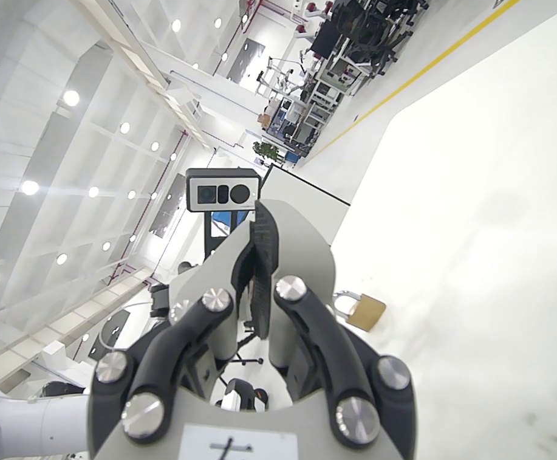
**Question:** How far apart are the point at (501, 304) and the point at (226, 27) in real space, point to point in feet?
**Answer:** ~24.0 feet

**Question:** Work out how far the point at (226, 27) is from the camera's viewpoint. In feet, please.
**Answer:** ~19.5 feet

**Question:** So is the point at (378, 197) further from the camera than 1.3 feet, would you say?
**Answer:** yes

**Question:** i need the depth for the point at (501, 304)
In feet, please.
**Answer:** ~0.8 feet

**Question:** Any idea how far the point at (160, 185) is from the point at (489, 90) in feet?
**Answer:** ~22.6 feet

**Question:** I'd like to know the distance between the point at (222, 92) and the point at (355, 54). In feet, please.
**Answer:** ~7.5 feet

